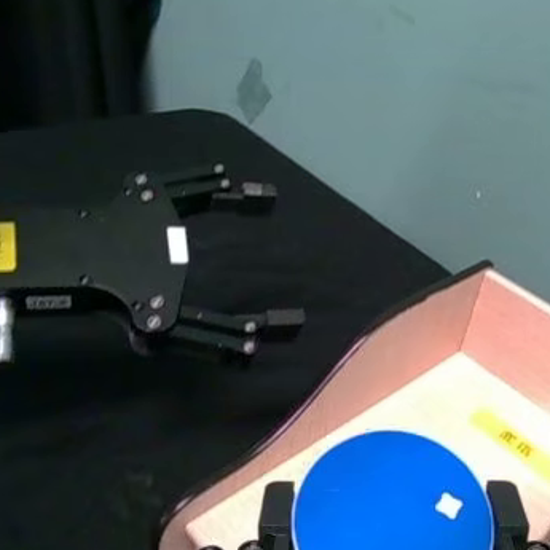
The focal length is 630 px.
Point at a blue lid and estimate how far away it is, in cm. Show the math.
Location: (391, 522)
Edges: (294, 527), (491, 527)
Size in the image = 491 − 294 = 197 px
True size ≈ 4.8 cm
Distance = focal length × true size ÷ size in the image = 630 × 4.8 ÷ 197 = 15.4 cm
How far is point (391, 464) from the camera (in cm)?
16.4
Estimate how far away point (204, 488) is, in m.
0.237
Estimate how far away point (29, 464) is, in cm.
34.6
